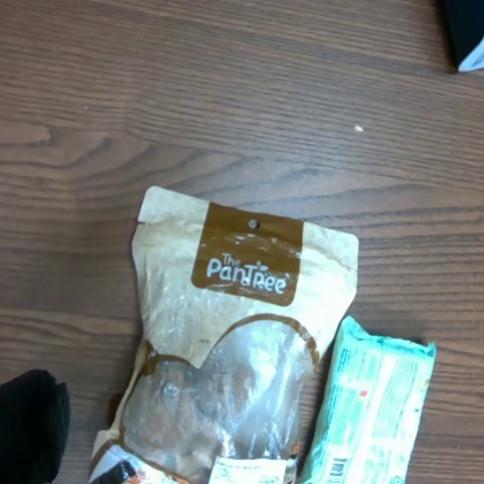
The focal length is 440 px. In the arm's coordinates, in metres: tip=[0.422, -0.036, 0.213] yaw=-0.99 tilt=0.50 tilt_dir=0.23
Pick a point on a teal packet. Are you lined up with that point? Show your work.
Teal packet: pixel (381, 371)
Going straight down, the gripper lands at: (216, 299)
Gap right in the picture: about 0.115 m
Gap up in the picture: about -0.053 m
Picture right, in the arm's axes = (cos(yaw), sin(yaw)) = (cos(-0.99), sin(-0.99)) = (0.549, -0.836)
Picture up, in the arm's axes = (-sin(yaw), cos(yaw)) = (0.836, 0.549)
Move = gap right * picture right + gap up * picture up = 0.115 * (0.549, -0.836) + (-0.053) * (0.836, 0.549) = (0.019, -0.125) m
Goal = tip + move = (0.422, -0.036) + (0.019, -0.125) = (0.441, -0.161) m
Length of the move = sqrt(0.019^2 + (-0.125)^2) = 0.126 m
Lined up (within 0.02 m)? 0.126 >= 0.02, so no
